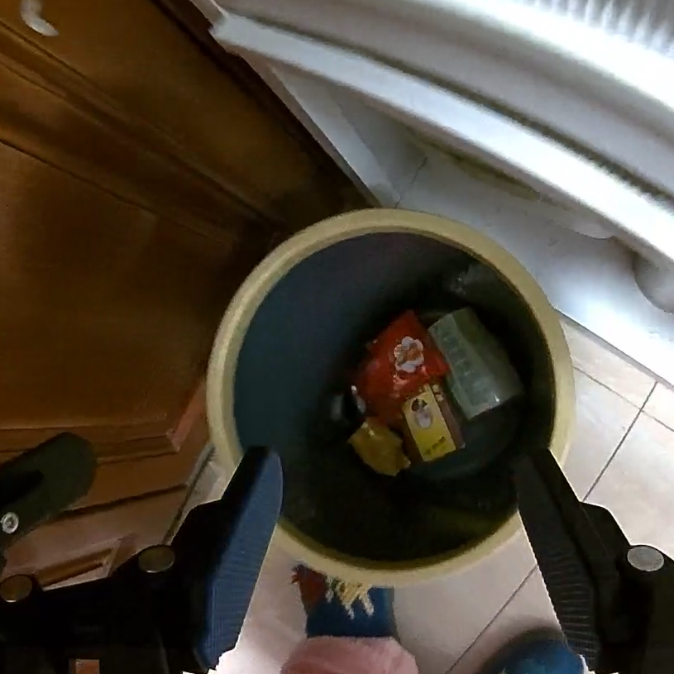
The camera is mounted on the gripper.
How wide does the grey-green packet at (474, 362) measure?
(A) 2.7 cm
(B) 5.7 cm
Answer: (B)
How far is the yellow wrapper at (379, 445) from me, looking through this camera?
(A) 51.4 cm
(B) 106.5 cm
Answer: (A)
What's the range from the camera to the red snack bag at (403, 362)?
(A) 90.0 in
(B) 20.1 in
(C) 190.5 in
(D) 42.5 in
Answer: (B)
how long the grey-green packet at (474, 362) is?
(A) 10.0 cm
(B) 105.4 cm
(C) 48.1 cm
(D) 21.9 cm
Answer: (A)
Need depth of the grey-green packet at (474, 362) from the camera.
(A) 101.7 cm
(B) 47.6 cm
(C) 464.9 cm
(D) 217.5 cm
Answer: (B)
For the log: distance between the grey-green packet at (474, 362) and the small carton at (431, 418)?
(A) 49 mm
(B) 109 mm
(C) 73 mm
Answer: (C)
